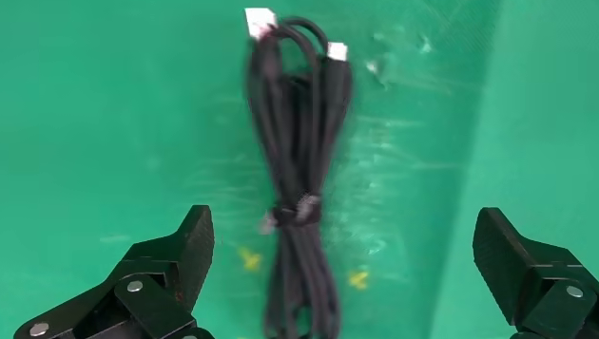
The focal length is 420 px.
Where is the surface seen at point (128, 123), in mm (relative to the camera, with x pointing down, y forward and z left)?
(-23, 220, 88)

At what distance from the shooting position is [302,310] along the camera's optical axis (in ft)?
0.746

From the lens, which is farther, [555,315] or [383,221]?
[383,221]

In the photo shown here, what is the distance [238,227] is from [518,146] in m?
0.150

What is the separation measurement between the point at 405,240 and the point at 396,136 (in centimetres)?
5.6

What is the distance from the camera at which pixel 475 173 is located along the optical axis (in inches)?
8.12

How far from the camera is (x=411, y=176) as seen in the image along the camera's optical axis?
0.210 meters

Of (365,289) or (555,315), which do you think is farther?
(365,289)

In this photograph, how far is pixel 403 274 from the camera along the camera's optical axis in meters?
0.220

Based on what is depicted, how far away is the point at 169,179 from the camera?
22.3cm

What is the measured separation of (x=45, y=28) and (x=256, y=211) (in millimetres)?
138

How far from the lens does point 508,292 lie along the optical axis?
0.123 m

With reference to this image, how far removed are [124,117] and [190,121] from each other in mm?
35

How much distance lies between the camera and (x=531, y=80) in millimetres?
196

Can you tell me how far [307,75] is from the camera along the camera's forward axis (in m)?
0.198

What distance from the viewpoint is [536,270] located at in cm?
11.0

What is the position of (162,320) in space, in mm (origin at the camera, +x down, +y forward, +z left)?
(34, 92, 31)

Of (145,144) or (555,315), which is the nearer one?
(555,315)

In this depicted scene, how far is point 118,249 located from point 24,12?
12.7cm

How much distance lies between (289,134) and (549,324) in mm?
140

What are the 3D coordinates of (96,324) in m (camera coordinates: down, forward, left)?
(0.037, 0.100, 0.049)
